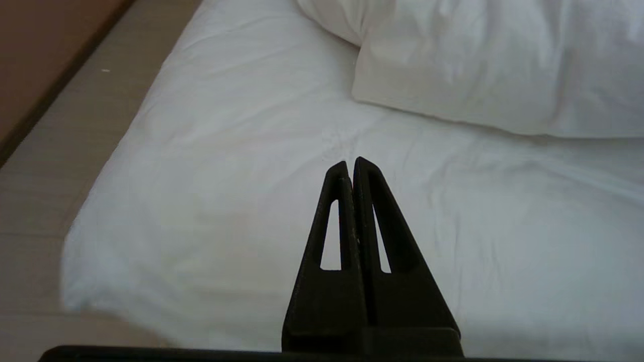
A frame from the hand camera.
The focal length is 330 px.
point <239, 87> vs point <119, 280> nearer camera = Point <119, 280>.
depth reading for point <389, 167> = 39.0 centimetres.
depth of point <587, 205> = 38.0 centimetres.
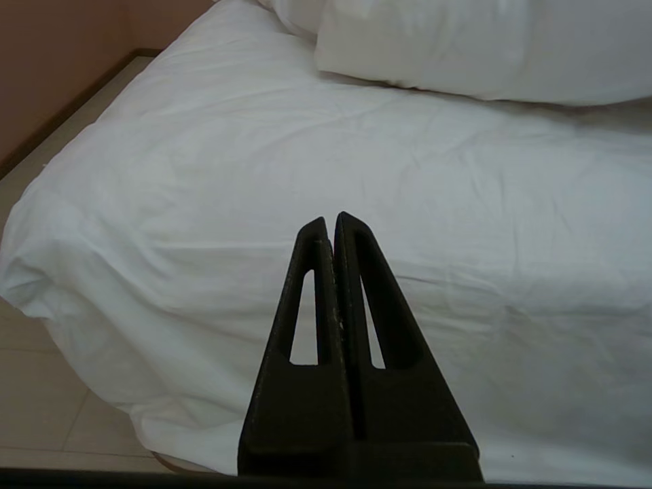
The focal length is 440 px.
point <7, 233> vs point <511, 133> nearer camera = Point <7, 233>.
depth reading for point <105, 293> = 33.8 centimetres.
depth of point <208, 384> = 38.8 centimetres.
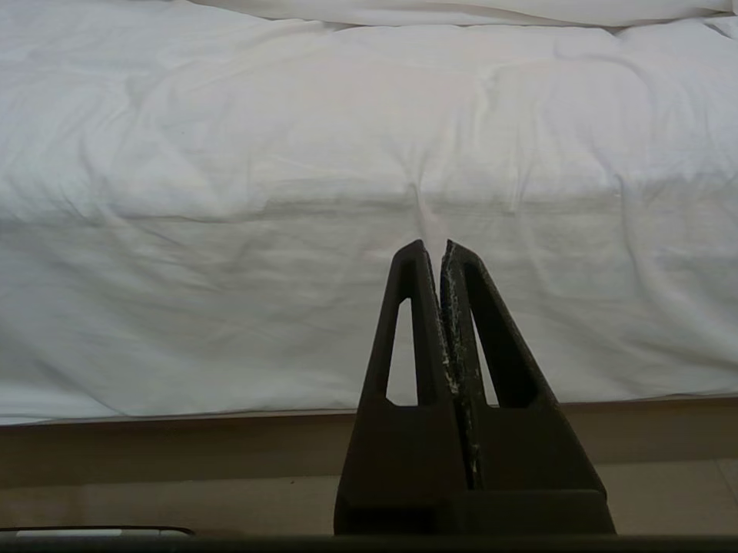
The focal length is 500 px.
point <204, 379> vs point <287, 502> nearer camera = Point <204, 379>.
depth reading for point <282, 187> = 36.7 centimetres.
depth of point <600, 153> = 35.4 centimetres.
